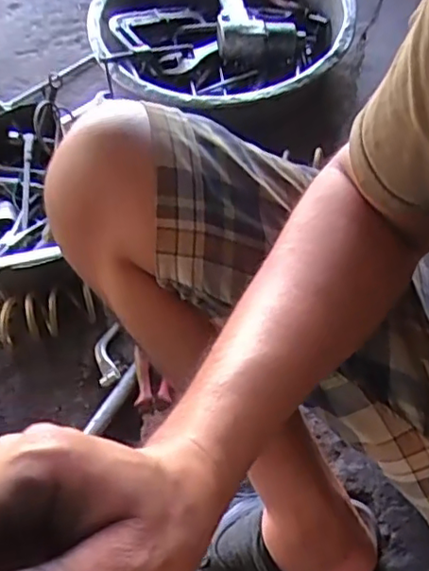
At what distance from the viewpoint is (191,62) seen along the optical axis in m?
1.140

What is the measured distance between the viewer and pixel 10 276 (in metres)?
0.830

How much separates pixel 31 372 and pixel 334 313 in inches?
24.54

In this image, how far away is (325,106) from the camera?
103.9 centimetres

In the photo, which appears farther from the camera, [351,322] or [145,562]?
[351,322]

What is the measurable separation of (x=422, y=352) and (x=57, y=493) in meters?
0.345

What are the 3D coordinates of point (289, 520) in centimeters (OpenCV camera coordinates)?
(7.3, 23.0, 57.7)

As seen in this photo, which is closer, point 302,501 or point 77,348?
point 302,501

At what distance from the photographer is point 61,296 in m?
0.837

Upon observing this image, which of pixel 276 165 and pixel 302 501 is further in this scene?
pixel 302 501

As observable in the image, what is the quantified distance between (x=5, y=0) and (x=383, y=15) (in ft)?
2.643

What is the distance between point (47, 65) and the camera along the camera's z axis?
121.0cm

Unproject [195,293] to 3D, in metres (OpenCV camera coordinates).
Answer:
(-0.015, 0.006, 0.459)

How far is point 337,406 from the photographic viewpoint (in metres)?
0.467

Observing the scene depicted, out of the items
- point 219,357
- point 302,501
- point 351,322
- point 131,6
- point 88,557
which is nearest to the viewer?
point 88,557

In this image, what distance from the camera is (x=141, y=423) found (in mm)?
781

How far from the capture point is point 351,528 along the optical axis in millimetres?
599

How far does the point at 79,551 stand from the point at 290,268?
0.698 feet

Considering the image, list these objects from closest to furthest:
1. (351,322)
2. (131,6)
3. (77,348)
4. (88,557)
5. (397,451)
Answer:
(88,557) → (351,322) → (397,451) → (77,348) → (131,6)

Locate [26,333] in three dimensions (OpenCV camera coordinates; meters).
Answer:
(-0.269, 0.069, 0.871)

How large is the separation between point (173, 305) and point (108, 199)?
9.7cm

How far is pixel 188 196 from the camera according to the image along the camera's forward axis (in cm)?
43.7

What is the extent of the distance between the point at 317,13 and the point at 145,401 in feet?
2.612
